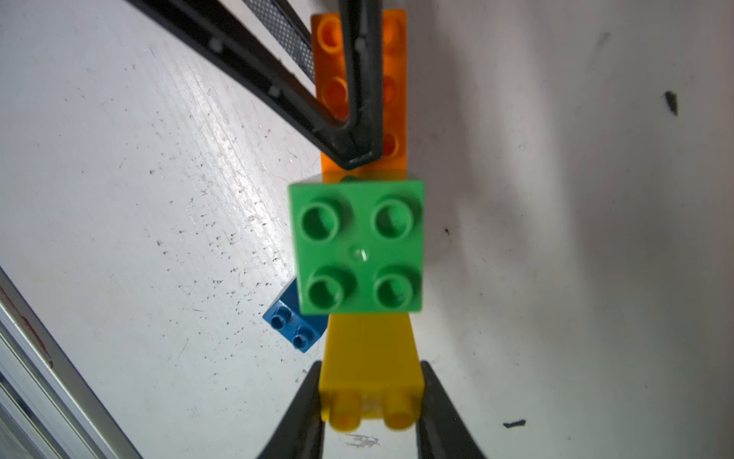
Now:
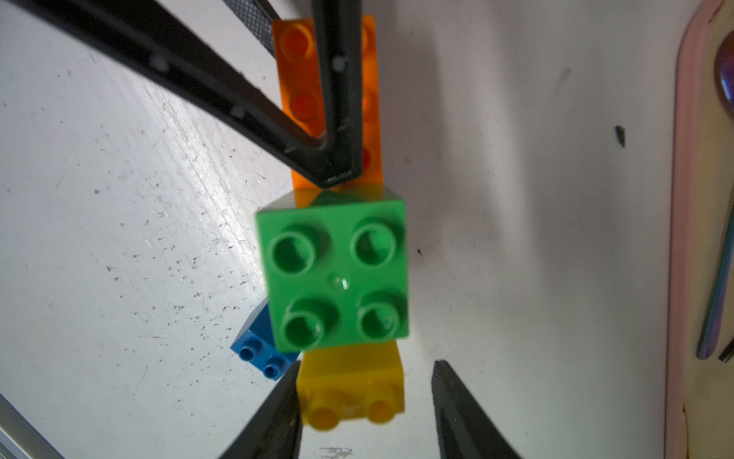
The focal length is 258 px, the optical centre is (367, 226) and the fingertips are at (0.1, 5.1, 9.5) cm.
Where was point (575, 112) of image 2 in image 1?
[617, 79]
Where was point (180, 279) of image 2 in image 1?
[218, 255]
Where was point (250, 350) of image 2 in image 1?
[280, 319]
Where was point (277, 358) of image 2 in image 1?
[305, 329]
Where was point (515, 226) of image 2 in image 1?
[549, 205]
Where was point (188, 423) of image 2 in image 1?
[222, 397]
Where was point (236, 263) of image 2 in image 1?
[268, 240]
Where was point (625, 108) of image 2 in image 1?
[675, 72]
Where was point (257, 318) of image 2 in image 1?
[286, 290]
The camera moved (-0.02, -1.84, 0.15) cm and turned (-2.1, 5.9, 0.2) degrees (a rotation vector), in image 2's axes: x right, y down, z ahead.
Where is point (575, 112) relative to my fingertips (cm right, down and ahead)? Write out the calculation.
In image 1: (617, 79)
Lens distortion: small
With the camera's turn undone = (617, 79) rotated by (2.1, -5.9, -0.2) degrees = (574, 79)
Disparity in y = 79 - 112 = -33 px
Pixels from centre = 79 - 226 = -147 px
Depth = (focal length * move down - pixels from centre * move ahead) / disparity = (258 * (-1.84) - (-147) * 0.15) / (-33) = (-474.72 - (-22.05)) / (-33) = -452.67 / (-33) = 13.7 cm
Right of the camera: about 11.1 cm
Down from the camera: about -5.7 cm
Offset = (right, down, depth) - fingertips = (11.1, -5.7, 13.7) - (0.1, 5.1, 9.5) = (11.0, -10.8, 4.2) cm
Is that point where the fingertips would close? no
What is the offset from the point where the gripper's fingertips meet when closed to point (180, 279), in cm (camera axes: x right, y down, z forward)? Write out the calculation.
In image 1: (218, 255)
Lens distortion: small
With the camera's turn undone = (218, 255) rotated by (2.1, -5.9, -0.2) degrees = (181, 248)
Disparity in y = 248 - 279 = -31 px
Pixels from centre = 248 - 226 = 22 px
Depth = (focal length * move down - pixels from centre * move ahead) / disparity = (258 * (-1.84) - 22 * 0.15) / (-31) = (-474.72 - 3.3) / (-31) = -478.02 / (-31) = 15.4 cm
Right of the camera: about -11.2 cm
Down from the camera: about 3.0 cm
Offset = (right, down, depth) - fingertips = (-11.2, 3.0, 15.4) - (0.1, 5.1, 9.5) = (-11.3, -2.1, 5.9) cm
Is that point where the fingertips would close? no
